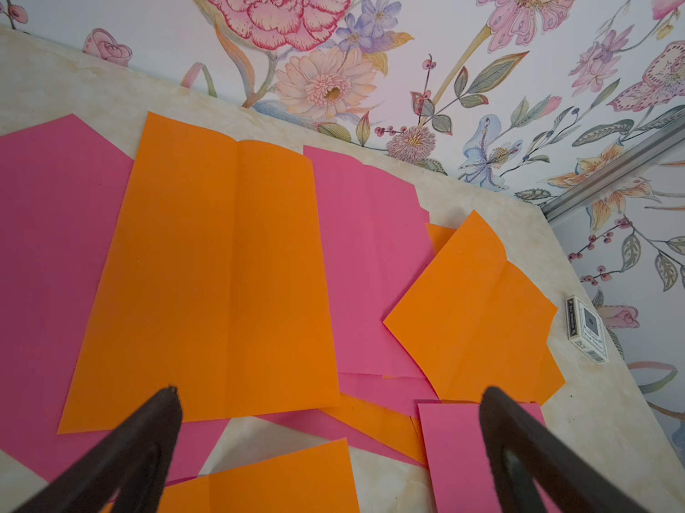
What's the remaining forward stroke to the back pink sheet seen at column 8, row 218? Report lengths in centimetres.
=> 16.0 centimetres
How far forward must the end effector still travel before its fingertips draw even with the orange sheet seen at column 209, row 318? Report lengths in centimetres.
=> 15.0 centimetres
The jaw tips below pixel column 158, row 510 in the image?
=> No
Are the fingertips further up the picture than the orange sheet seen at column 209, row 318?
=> No
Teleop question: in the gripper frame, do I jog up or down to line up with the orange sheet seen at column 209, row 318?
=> Down
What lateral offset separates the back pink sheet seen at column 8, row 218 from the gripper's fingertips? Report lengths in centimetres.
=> 25.7 centimetres left
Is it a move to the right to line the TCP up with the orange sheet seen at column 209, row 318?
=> No
